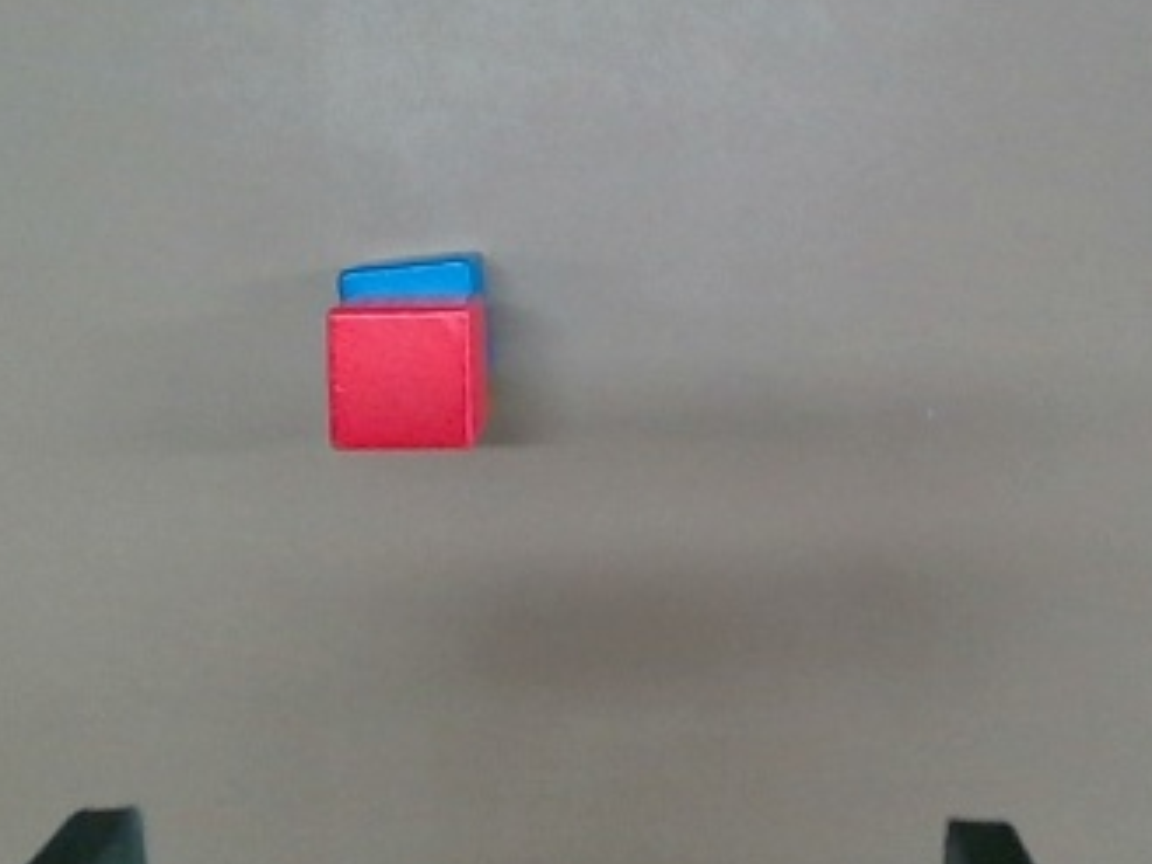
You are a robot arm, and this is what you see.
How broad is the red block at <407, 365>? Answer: Approximately 5.2 centimeters
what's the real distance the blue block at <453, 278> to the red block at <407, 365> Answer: Approximately 6.0 centimeters
